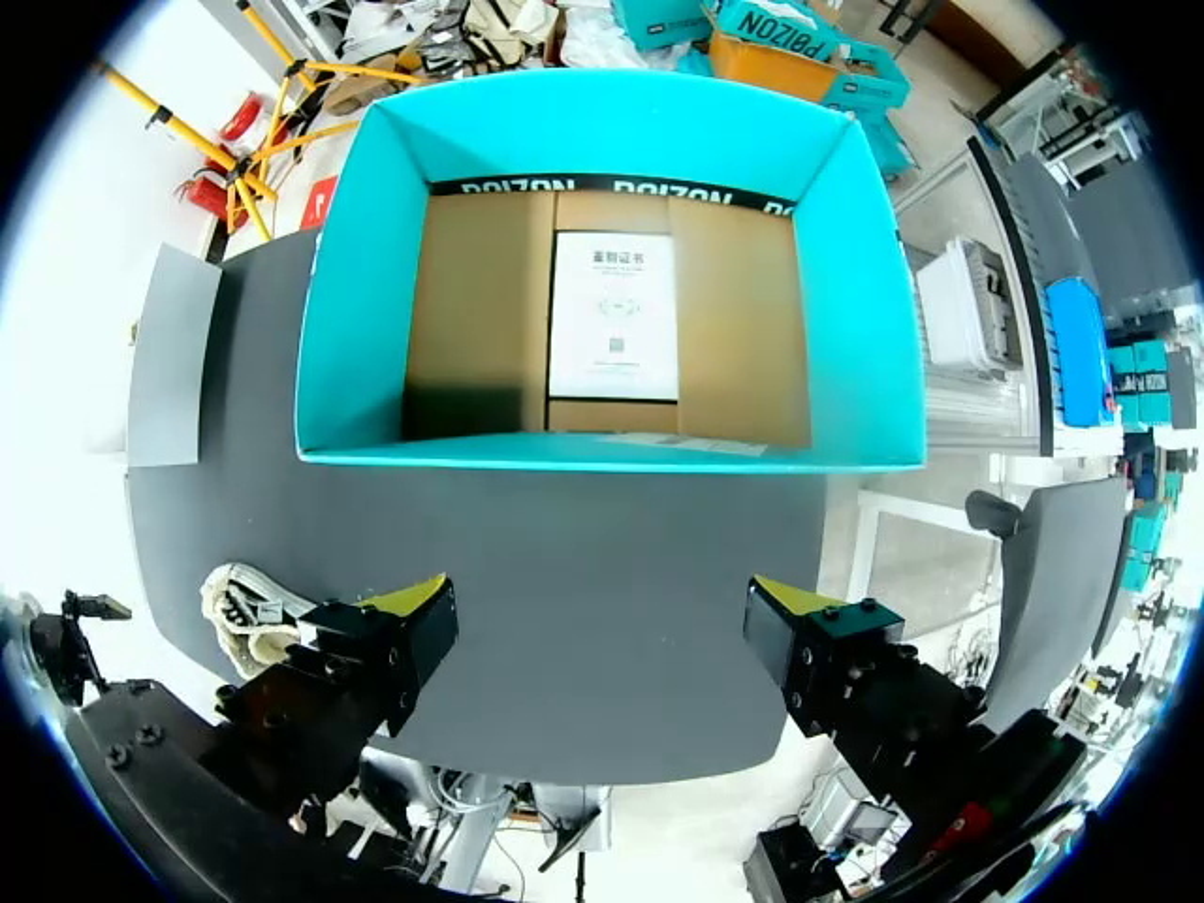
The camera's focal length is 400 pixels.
object width the white card: 0.113 m
the white card observed depth: 0.347 m
